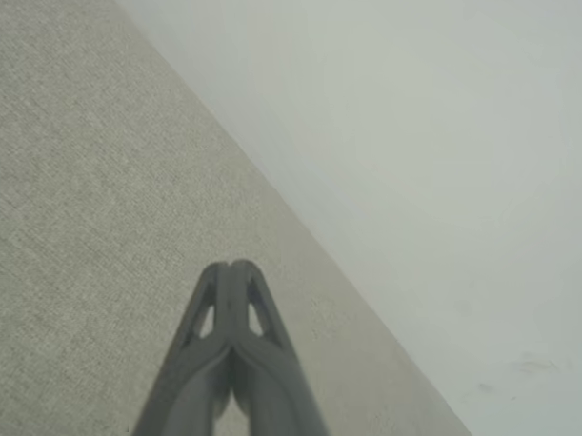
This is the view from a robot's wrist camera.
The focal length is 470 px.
- How far is pixel [457, 377] from where the picture was taken in millimetres? No need to be exact.
- The camera is 889 mm from pixel [457, 377].
- i need the depth for pixel [183, 206]
[millimetres] No need to be exact.
- Its depth is about 297 mm.
- Tell me the distance between pixel [183, 206] and pixel [249, 200]. [millimetres] No need to be exact.
- Roughly 92 mm in a straight line.
- Which one is more in the foreground, pixel [40, 140] or pixel [549, 146]?
- It's pixel [40, 140].
- Along the viewing direction, how far away is pixel [249, 200] in millimetres? No need to be exact.
- Close to 382 mm.
- Can you tell how far pixel [117, 231] is from the camera in millimetres? No need to be exact.
- Its depth is about 236 mm.
- how far away is pixel [60, 288] from the camera in this shot
[millimetres] No need to be exact.
- I'd say 192 mm.
